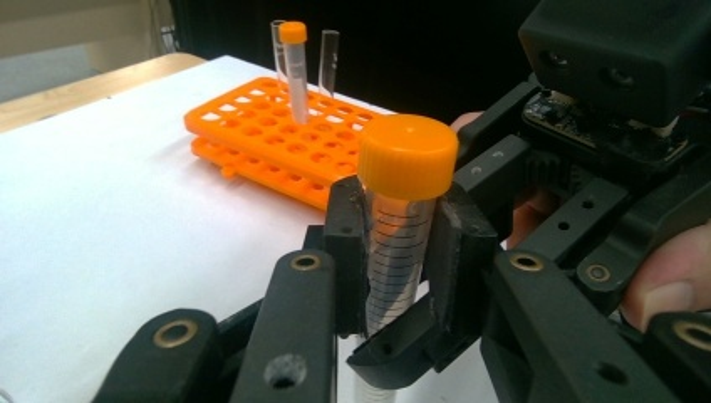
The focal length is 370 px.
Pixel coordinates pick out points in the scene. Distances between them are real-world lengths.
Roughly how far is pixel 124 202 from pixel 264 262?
13.2 cm

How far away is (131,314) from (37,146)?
225mm

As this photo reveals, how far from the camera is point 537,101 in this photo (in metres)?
0.135

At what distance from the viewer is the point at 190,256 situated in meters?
0.264

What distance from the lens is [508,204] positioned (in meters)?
0.145

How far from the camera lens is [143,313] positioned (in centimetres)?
22.6

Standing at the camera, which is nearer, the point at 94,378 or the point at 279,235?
the point at 94,378

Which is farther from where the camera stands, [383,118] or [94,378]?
[94,378]

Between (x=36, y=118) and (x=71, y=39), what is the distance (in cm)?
132.5

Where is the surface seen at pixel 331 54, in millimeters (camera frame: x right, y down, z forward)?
(-23, -138, 342)

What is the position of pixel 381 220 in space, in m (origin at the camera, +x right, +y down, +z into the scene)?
(0.006, 0.005, 0.088)

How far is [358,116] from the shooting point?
0.359 m

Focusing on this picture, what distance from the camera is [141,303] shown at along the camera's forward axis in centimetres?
23.1

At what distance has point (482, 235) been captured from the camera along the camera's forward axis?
0.075 meters

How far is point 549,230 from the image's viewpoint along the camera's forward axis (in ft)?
0.334

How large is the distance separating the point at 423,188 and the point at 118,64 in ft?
6.875

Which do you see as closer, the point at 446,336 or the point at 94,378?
the point at 446,336

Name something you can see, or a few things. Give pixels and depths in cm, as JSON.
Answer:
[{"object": "orange-capped tube", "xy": [401, 227], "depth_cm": 8.9}]
